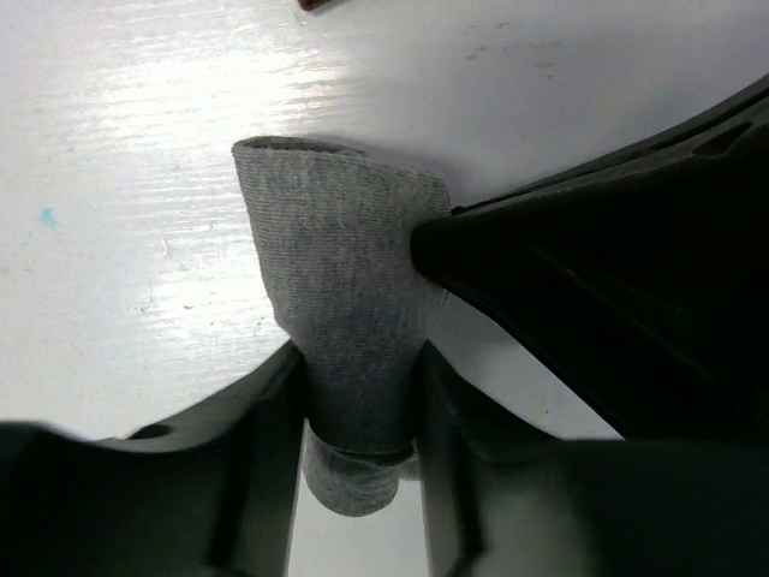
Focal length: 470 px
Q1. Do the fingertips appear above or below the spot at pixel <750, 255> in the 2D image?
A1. Below.

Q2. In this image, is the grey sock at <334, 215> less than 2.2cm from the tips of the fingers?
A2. No.

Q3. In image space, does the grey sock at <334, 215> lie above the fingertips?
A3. Yes.

